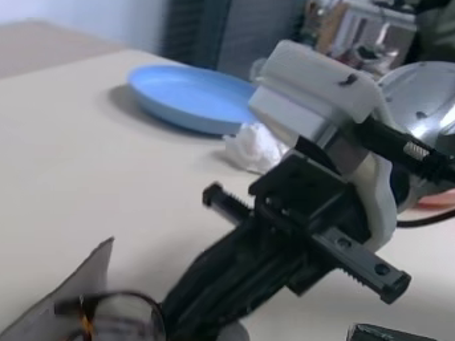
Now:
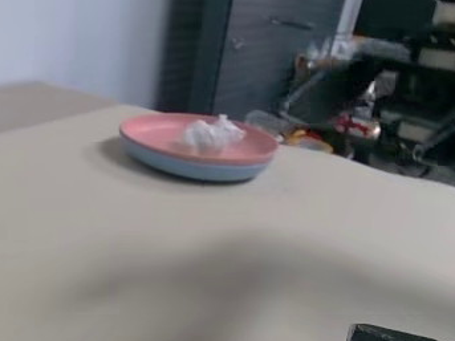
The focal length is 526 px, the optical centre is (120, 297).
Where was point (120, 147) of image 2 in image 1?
[127, 96]
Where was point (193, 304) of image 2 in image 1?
hidden
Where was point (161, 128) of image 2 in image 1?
[168, 77]
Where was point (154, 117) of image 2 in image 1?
[162, 66]
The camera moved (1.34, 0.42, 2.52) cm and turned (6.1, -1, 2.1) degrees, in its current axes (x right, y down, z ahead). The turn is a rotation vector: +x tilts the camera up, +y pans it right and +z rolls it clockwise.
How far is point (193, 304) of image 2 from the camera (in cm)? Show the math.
Match in image 1: hidden, so can't triangulate
Depth by eye ~ 34.6 cm
